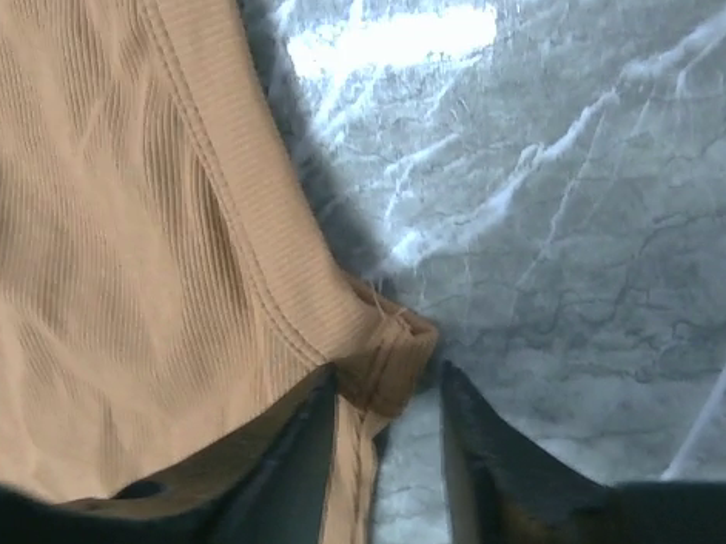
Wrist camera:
Sideways move to line up with the fabric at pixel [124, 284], please. Use m. -> left 0.08 m
Along the line the hand is pointing, how far ahead of the fingertips does the fabric lie, in m? -> approximately 0.03 m
